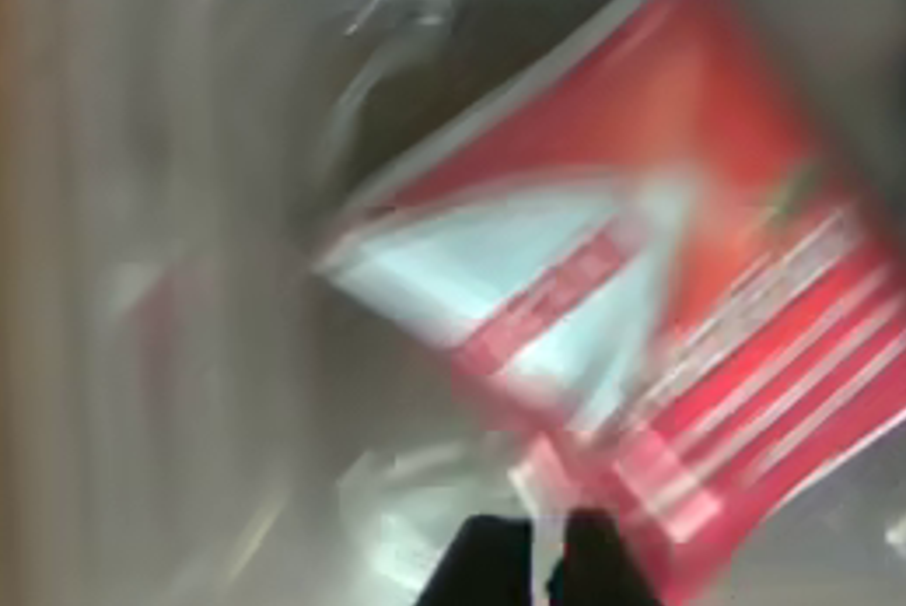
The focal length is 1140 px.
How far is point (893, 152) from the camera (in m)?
0.212
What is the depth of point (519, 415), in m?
0.168
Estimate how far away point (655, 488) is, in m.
0.164
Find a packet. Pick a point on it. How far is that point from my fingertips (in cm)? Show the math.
Where the fingertips would meet: pixel (505, 568), depth ≈ 9.5 cm
Packet: pixel (620, 239), depth ≈ 16.5 cm
Forward = object depth - fingertip depth = 16.5 - 9.5 = 7.0 cm
Right of the fingertips ≈ 1.6 cm
Down from the fingertips ≈ -2.3 cm
Distance = sqrt(forward^2 + right^2 + down^2) = sqrt(7.0^2 + 1.6^2 + (-2.3)^2) = 7.5 cm
